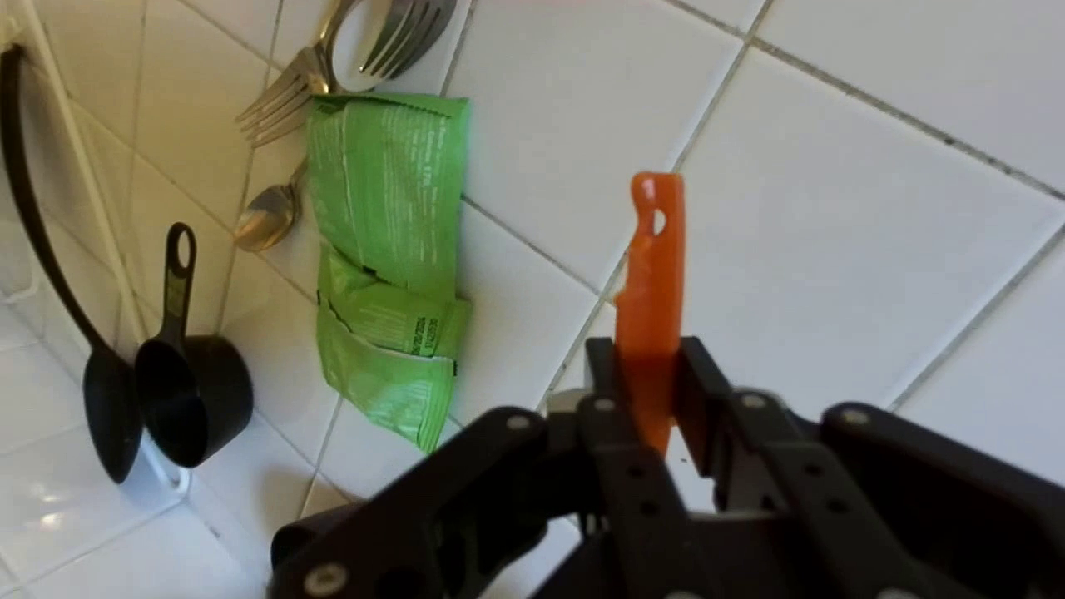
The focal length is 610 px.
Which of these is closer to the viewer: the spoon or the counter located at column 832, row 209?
counter
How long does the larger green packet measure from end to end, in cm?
17.4
